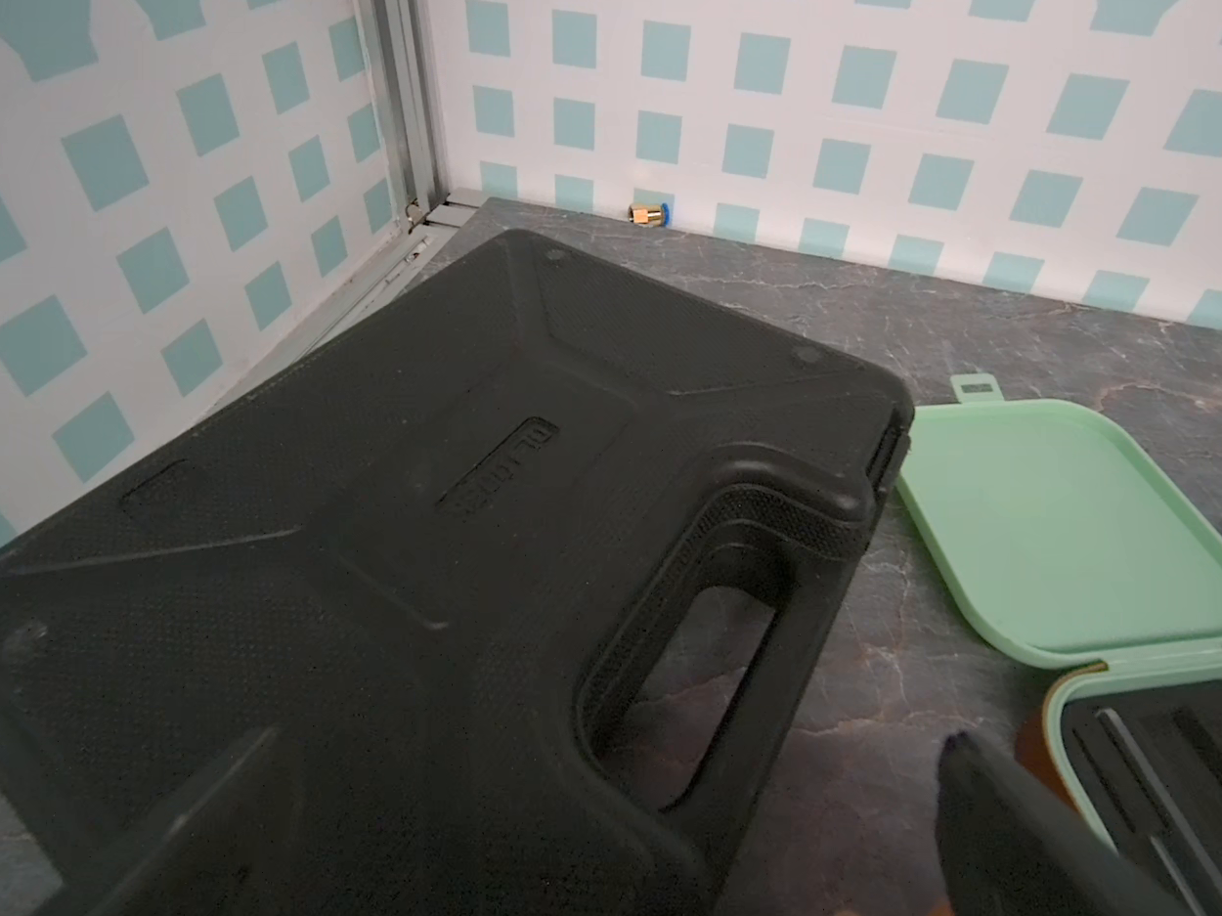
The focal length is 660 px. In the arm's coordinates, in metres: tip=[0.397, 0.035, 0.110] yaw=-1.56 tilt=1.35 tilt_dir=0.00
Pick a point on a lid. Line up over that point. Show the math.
Lid: pixel (1088, 569)
Going straight down, the gripper lands at: (601, 862)
Error right in the image ≈ 0.170 m
Error up in the image ≈ 0.099 m
Image right, in the arm's axes = (cos(yaw), sin(yaw)) = (cos(-1.56), sin(-1.56)) = (0.011, -1.000)
Image up, in the arm's axes = (-sin(yaw), cos(yaw)) = (1.000, 0.011)
Move = error right × image right + error up × image up = 0.170 × (0.011, -1.000) + 0.099 × (1.000, 0.011) = (0.101, -0.169) m
Target = tip + move = (0.397, 0.035) + (0.101, -0.169) = (0.498, -0.134) m
Distance to move = √(0.101² + (-0.169)²) = 0.197 m
Lined up to begin with (within 0.02 m)? 0.197 ≥ 0.02, so no
